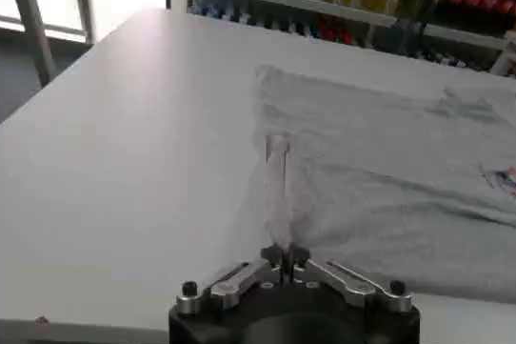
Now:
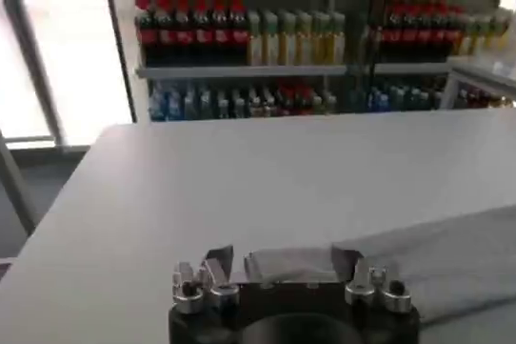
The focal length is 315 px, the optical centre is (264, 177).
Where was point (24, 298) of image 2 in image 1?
[52, 115]
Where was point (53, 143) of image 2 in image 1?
[84, 39]
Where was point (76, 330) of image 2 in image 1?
[94, 147]
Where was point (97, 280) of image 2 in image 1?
[118, 119]
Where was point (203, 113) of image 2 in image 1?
hidden
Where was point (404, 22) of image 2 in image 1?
out of view
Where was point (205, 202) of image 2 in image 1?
[227, 87]
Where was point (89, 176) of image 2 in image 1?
[121, 42]
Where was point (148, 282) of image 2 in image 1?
[163, 131]
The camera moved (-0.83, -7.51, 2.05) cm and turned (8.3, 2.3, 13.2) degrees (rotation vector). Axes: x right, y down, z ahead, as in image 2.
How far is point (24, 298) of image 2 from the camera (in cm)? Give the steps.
In image 1: (52, 115)
Lens distortion: small
Corrected for the turn = (52, 115) rotated by (-8.3, -2.3, -13.2) degrees = (31, 212)
Disparity in y = 212 - 298 = -86 px
Pixels from centre = 212 - 177 = 35 px
Depth = (focal length * move down - pixels from centre * move ahead) / disparity = (315 * (-7.51) - 35 * 2.05) / (-86) = (-2365.65 - 71.75) / (-86) = -2437.4 / (-86) = 28.3 cm
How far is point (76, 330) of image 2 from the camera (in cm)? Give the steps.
In image 1: (94, 147)
Lens distortion: small
Corrected for the turn = (94, 147) rotated by (-8.3, -2.3, -13.2) degrees = (79, 234)
Disparity in y = 234 - 330 = -96 px
Pixels from centre = 234 - 177 = 57 px
Depth = (focal length * move down - pixels from centre * move ahead) / disparity = (315 * (-7.51) - 57 * 2.05) / (-96) = (-2365.65 - 116.85) / (-96) = -2482.5 / (-96) = 25.9 cm
